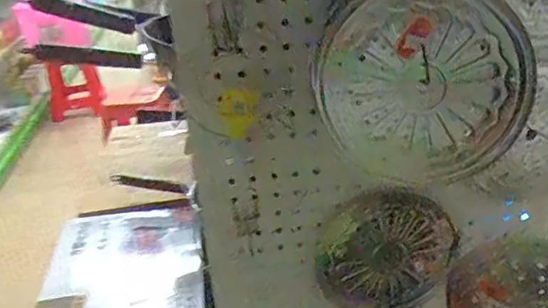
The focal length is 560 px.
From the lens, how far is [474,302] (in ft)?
3.179

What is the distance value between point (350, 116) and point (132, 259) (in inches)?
32.19

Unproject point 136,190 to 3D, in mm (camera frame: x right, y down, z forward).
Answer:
(-345, 93, 1427)

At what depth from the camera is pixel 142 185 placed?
1426 millimetres

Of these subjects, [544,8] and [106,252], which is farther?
[106,252]

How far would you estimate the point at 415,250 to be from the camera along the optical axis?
94.8cm

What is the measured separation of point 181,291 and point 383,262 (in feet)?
1.383

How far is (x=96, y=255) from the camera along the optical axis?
4.364 ft

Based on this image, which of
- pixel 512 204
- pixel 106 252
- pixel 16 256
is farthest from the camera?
pixel 16 256

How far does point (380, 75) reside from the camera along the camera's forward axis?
27.53 inches

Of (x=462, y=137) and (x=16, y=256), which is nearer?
(x=462, y=137)

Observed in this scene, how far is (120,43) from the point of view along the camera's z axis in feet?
3.452

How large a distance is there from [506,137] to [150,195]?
3.076ft

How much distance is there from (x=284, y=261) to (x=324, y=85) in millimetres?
338

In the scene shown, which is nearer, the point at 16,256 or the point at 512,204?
the point at 512,204

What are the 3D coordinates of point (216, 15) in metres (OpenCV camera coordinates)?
(-0.073, -0.178, 0.738)

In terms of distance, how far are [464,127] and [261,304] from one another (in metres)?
0.477

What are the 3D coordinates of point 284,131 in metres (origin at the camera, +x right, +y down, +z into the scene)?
(0.017, -0.034, 0.850)

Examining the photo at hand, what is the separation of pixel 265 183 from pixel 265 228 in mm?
79

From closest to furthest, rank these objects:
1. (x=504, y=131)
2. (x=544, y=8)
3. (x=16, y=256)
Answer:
(x=504, y=131) < (x=544, y=8) < (x=16, y=256)

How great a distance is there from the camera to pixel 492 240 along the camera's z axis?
3.067ft

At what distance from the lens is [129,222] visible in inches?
53.88

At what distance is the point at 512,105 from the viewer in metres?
0.685
